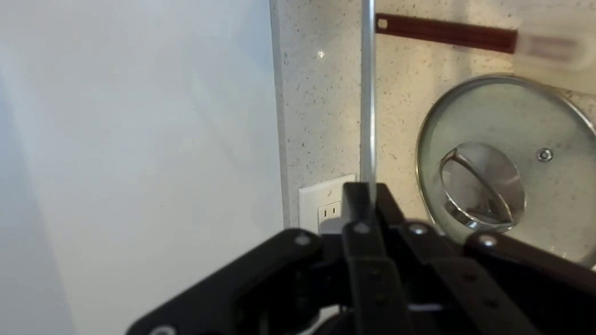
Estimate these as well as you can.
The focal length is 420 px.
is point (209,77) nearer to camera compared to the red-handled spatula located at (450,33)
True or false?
False.
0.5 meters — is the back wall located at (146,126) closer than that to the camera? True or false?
True.
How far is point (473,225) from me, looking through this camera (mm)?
355 millimeters.
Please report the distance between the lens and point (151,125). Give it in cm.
38.1 centimeters.
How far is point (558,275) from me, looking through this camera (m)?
0.106 meters.
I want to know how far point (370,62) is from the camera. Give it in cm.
14.9 centimeters.
